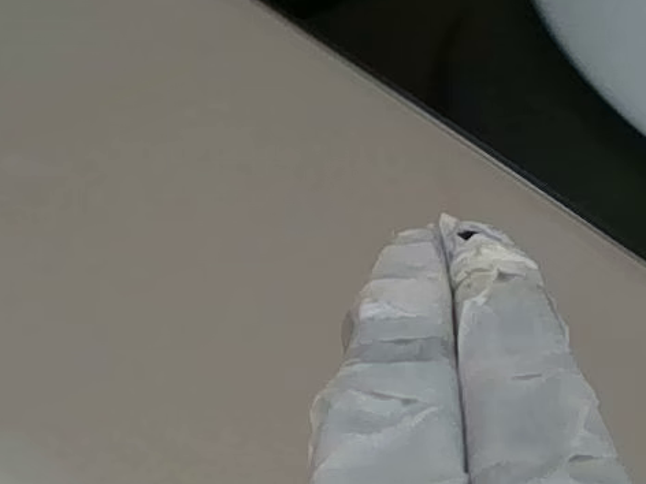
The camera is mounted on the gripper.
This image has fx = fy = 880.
Q1. Which is farther out, the point at [429, 186] or the point at [300, 360]?
A1. The point at [429, 186].

Q2. At what distance from the camera does the point at [40, 160] appear, in centimetres?
A2. Around 34.3 centimetres.

Q3. What's the camera depth reading for the point at [388, 75], in centimetres?
A3. Around 39.6 centimetres.

Q4. How far from the camera would you say the point at [186, 157] is, in centimetres?
A4. Around 35.5 centimetres.

